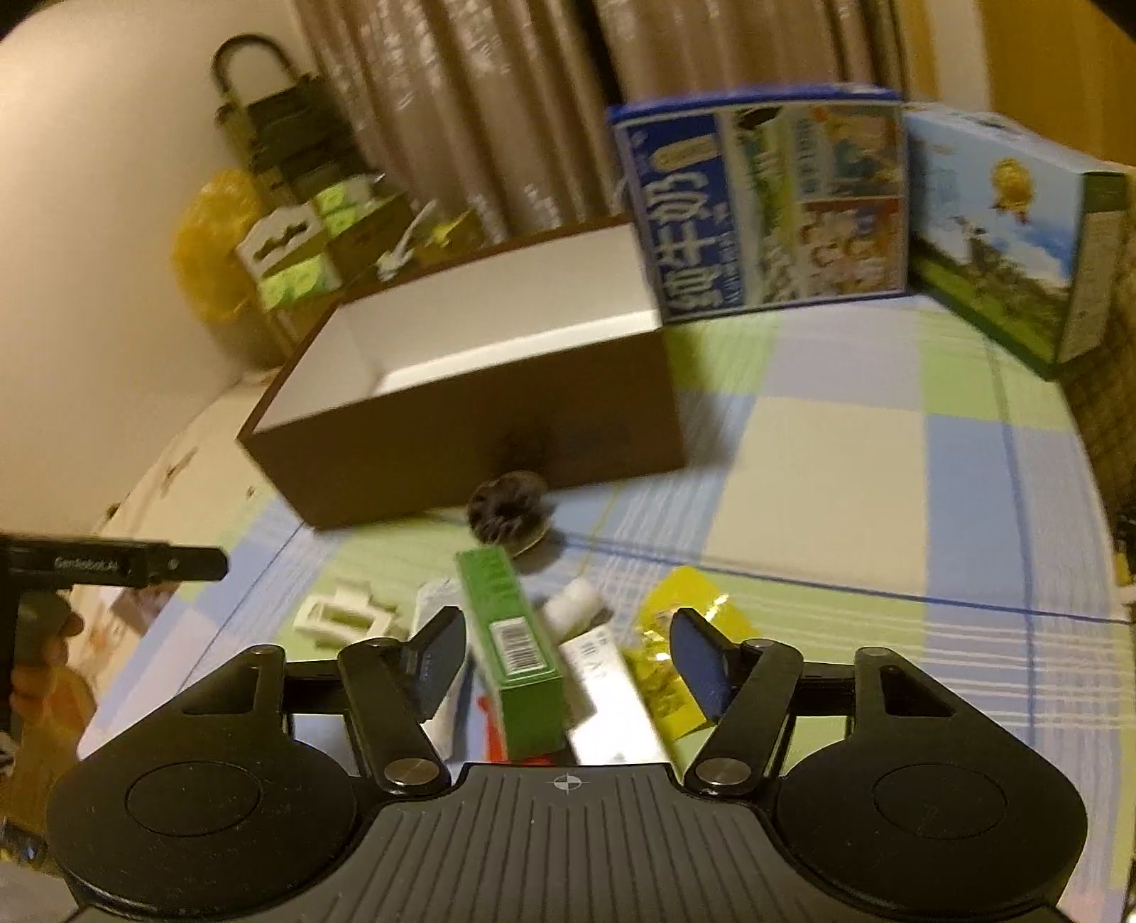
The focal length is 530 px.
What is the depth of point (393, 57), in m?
1.28
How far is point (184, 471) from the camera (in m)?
1.26
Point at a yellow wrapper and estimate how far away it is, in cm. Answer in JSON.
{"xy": [672, 706], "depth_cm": 25.8}
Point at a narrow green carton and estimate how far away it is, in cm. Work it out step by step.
Position in the image: (515, 655)
Opposite edges: (476, 662), (546, 638)
Apparent size = √((546 − 476)² + (662 − 638)²) = 74 px
Actual size ≈ 3.4 cm
Distance from the camera = focal length × actual size ÷ apparent size = 530 × 3.4 ÷ 74 = 24.4 cm
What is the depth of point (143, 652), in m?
0.40
